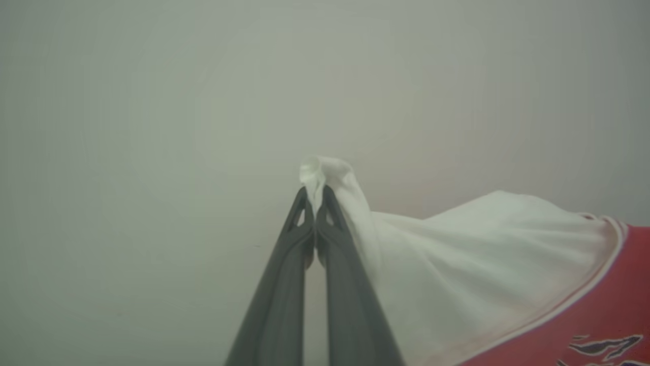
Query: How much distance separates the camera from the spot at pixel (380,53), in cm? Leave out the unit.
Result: 37.2
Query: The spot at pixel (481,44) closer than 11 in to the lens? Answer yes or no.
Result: no
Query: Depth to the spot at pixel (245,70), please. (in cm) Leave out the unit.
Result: 34.8
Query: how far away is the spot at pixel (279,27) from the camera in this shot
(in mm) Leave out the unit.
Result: 345
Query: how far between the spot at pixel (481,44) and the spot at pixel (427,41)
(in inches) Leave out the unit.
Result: 3.5
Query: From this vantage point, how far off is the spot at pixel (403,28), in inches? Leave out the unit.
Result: 14.5
